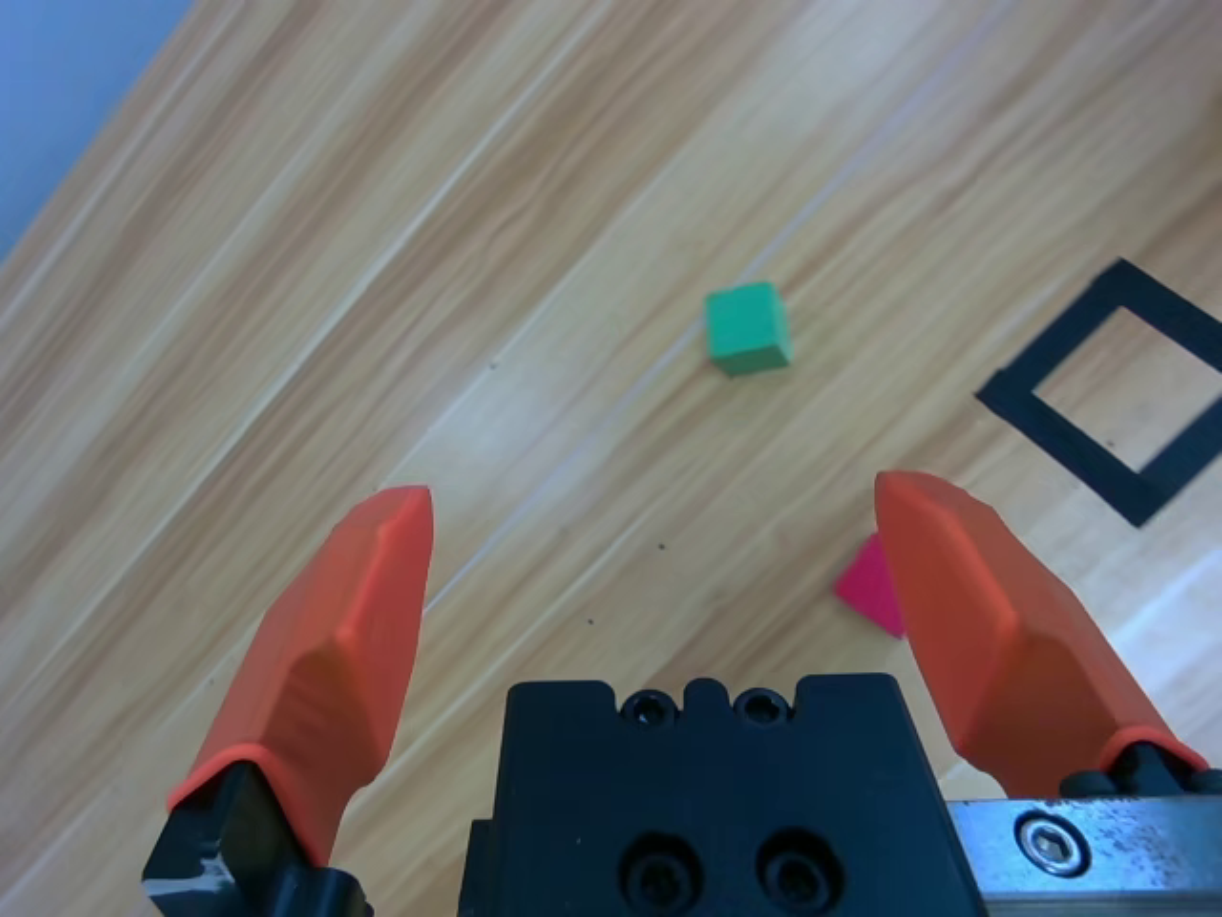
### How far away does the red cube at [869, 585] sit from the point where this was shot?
379 millimeters

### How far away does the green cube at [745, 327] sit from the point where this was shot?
431 millimeters

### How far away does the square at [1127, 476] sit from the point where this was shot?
376 millimeters

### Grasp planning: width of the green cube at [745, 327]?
47 millimeters

